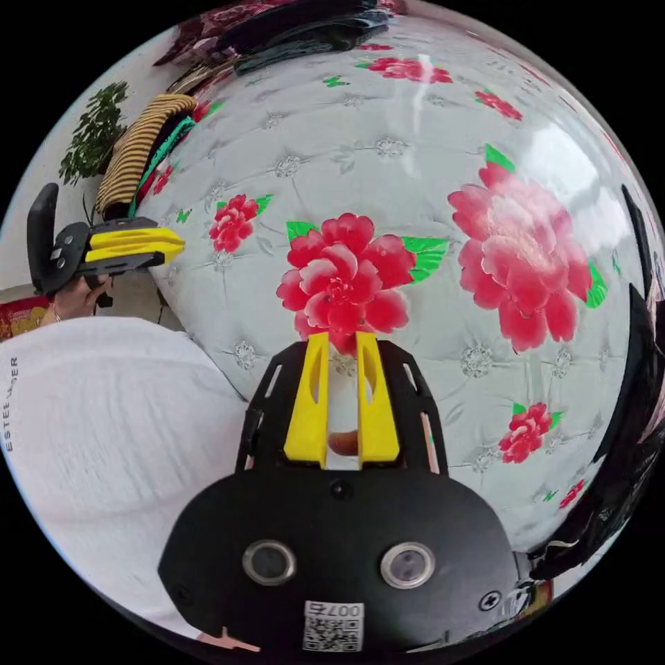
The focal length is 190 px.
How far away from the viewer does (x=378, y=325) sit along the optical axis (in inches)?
5.99

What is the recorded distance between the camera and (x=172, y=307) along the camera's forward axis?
23.4 centimetres

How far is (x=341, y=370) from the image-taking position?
6.13 inches
